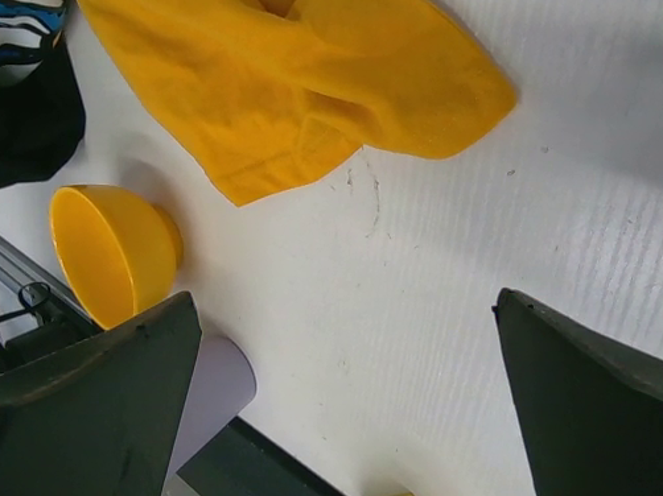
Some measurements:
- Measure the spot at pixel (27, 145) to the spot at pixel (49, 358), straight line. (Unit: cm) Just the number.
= 37.9
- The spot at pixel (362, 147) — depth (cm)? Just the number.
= 25.1
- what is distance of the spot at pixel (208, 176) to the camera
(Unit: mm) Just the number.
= 309
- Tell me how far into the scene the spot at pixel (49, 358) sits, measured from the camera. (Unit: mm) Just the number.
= 99
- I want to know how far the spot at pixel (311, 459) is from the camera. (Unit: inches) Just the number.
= 14.8
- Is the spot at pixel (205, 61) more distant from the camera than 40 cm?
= no
